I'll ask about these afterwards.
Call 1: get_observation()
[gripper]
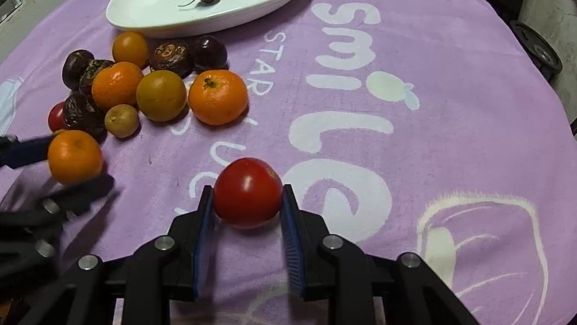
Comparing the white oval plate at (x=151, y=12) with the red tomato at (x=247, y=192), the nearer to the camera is the red tomato.
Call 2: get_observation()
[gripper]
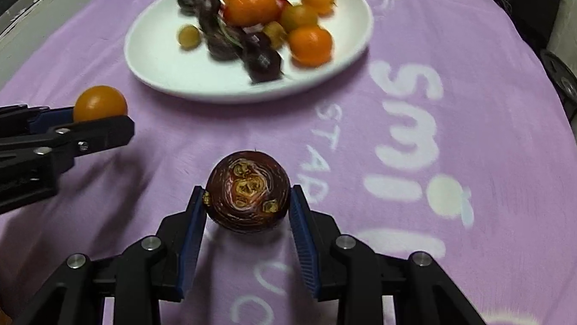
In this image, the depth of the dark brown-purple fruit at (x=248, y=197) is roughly 110 mm.
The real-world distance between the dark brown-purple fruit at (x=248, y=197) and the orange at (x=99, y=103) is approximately 104 mm.
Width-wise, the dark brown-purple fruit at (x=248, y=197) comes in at 38 mm.
